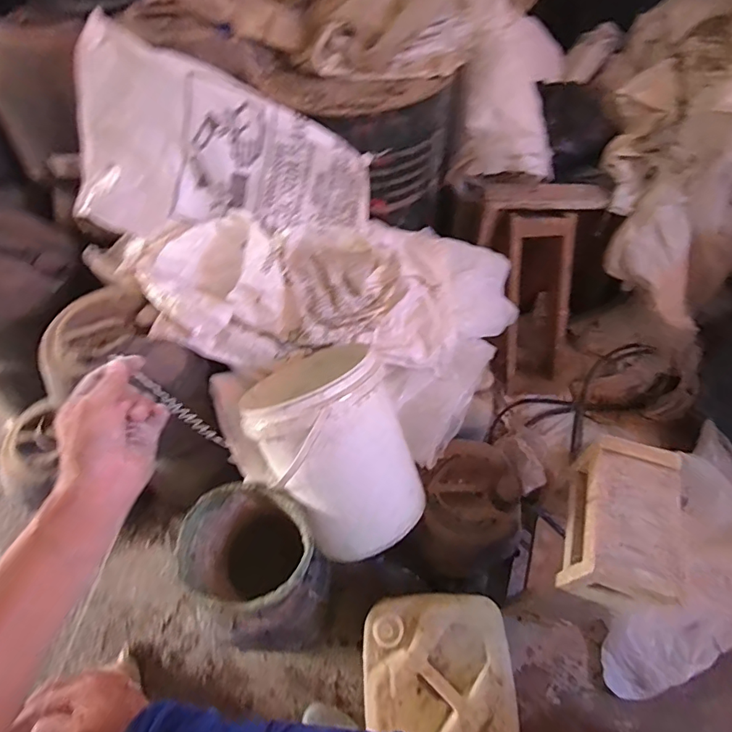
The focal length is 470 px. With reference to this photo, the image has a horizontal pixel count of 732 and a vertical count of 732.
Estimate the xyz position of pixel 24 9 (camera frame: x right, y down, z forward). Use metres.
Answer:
(-0.795, -0.833, 1.092)

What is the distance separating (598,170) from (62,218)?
152.4cm

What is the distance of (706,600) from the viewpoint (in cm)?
128.6

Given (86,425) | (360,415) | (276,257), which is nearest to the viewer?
(86,425)

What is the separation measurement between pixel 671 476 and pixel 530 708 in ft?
2.536

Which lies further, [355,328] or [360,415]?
[355,328]

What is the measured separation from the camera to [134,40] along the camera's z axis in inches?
36.94

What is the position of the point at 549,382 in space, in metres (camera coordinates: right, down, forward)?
(0.628, 0.055, 1.587)

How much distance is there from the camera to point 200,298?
102.3 centimetres

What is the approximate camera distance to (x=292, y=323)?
1.126 meters

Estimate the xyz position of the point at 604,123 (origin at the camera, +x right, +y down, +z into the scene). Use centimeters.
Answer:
(67.9, -69.3, 128.0)

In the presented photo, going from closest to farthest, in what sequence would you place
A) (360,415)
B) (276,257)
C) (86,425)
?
(86,425) < (360,415) < (276,257)

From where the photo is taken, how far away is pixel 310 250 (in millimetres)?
1065

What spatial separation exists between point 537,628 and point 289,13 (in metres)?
1.759

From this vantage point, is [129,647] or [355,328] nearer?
[355,328]

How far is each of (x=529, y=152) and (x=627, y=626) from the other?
1.289 m

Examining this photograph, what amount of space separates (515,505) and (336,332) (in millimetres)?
598

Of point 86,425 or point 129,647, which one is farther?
point 129,647

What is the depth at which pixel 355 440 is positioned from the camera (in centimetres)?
88.1

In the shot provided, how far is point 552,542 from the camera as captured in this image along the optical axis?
1.138 meters

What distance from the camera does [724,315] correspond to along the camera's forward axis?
4.527 ft

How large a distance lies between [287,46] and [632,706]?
1.910m

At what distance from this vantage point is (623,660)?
1227 millimetres
